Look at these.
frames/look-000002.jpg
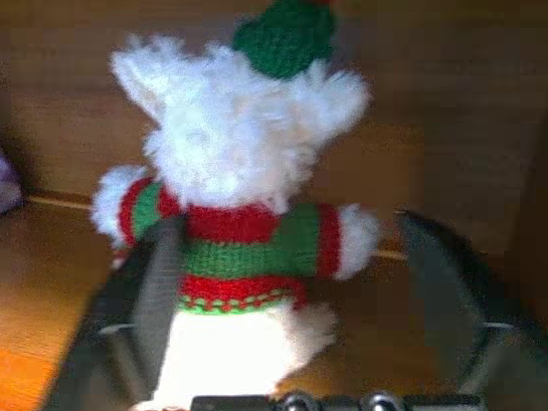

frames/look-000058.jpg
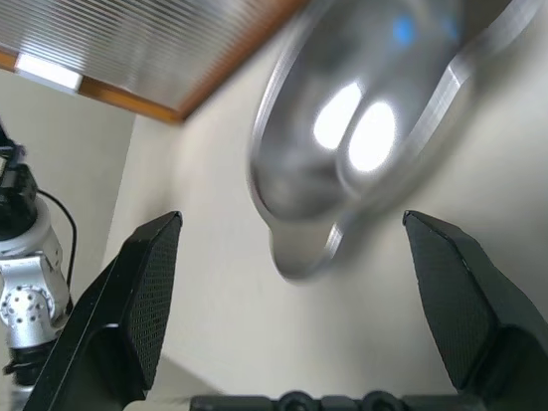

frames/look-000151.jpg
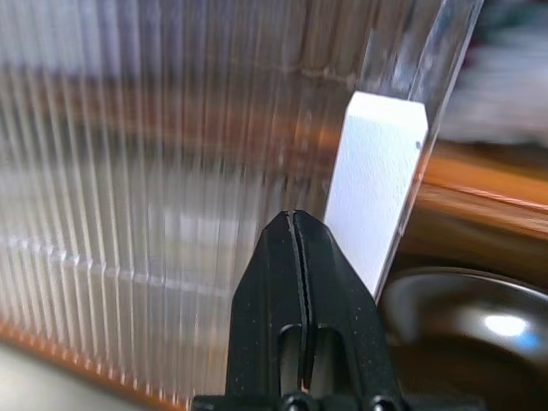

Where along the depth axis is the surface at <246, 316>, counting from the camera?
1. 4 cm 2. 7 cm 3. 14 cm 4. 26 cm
2
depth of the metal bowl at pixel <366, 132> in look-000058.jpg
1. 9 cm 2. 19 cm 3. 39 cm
2
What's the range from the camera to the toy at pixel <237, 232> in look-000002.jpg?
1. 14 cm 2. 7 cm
1
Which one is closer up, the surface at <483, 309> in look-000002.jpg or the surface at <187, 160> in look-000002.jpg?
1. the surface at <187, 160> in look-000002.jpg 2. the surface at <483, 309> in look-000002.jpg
2
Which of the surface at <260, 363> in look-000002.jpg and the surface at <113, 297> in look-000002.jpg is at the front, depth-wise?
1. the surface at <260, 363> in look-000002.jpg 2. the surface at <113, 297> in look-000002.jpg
2
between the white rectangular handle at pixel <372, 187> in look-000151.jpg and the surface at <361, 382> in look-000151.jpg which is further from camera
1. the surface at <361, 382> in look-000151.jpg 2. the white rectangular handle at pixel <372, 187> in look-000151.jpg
2
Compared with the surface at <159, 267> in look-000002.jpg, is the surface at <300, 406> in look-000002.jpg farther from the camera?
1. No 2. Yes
1
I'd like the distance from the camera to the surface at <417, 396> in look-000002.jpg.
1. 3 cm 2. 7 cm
2
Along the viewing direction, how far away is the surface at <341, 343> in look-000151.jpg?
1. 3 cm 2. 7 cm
2
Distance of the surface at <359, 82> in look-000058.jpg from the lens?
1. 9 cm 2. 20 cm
2
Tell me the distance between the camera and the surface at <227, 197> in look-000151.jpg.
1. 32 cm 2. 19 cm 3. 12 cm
2
